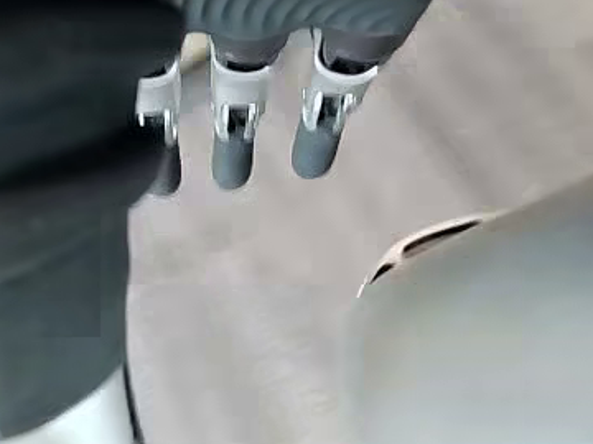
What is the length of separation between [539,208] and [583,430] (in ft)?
0.151

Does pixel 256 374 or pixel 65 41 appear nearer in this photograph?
pixel 65 41

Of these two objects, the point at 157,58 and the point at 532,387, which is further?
the point at 532,387

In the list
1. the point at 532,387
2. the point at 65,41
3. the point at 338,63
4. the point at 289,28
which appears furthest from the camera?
the point at 338,63

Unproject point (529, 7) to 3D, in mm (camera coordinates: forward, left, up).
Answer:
(699, -285, 270)

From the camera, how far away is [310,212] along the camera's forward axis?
0.657 m

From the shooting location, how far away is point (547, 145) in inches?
25.57

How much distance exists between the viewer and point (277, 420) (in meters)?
0.593

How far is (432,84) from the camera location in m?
0.687

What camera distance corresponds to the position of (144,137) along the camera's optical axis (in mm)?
53

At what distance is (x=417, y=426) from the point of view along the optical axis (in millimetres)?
110

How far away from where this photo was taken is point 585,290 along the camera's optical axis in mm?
91

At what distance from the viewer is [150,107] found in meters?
0.121

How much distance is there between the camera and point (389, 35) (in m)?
0.098

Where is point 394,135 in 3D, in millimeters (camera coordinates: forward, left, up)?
(674, -120, 110)

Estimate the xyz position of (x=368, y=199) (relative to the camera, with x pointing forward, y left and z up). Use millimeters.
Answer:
(654, -86, 27)

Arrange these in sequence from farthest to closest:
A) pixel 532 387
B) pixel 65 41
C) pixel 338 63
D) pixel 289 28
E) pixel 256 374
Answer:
pixel 256 374, pixel 338 63, pixel 532 387, pixel 289 28, pixel 65 41

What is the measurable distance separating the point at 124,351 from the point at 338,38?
0.073 meters

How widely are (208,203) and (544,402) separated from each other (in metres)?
0.610

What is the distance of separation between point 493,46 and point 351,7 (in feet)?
2.266

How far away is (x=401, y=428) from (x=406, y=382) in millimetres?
10

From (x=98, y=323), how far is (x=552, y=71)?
72.3 cm

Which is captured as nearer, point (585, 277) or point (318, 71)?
point (585, 277)
